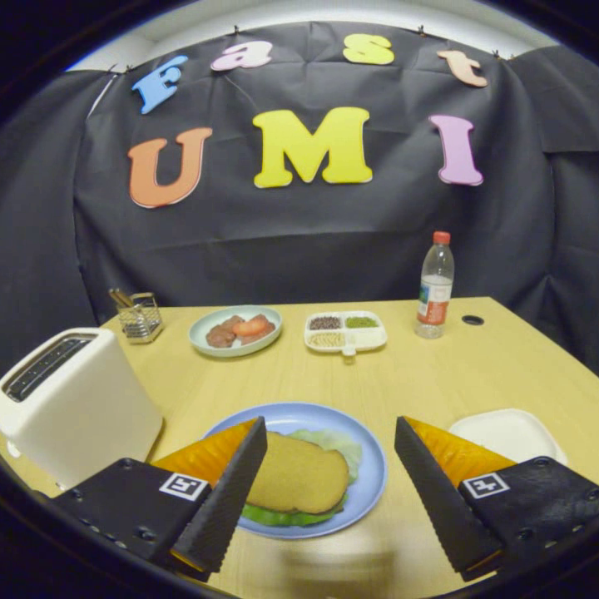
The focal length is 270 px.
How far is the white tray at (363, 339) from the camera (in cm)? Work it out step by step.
Physical size ≈ 16.5 cm
Edge pixels: (303, 335), (385, 331)
Size in pixels = sqrt((385 - 303)^2 + (335 - 331)^2) = 82 px
Depth = focal length * physical size / size in pixels = 270 * 16.5 / 82 = 54.3 cm
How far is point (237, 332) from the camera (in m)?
0.525
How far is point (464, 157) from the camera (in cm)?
69.1
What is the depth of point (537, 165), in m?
0.644
